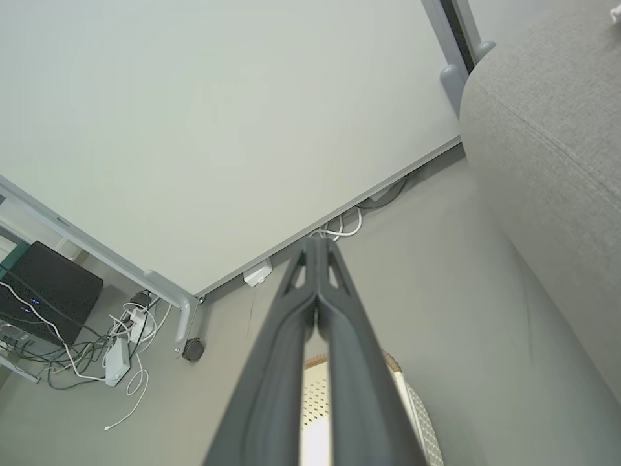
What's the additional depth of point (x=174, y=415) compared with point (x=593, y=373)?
about 18.7 in
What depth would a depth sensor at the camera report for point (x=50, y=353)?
about 64.3 in
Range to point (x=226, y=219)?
about 34.1 in
